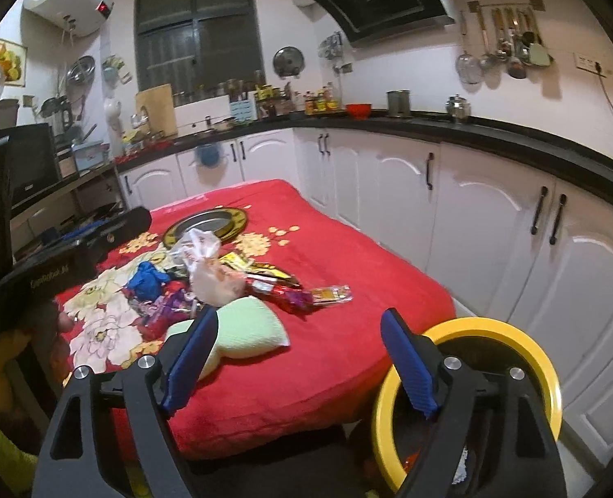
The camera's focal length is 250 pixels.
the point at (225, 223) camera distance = 0.53 meters.
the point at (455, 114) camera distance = 0.89 meters.
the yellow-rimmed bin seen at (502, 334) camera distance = 0.26 meters.
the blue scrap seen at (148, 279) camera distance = 0.32 meters.
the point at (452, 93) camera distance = 0.96 meters.
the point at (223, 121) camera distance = 1.75 meters.
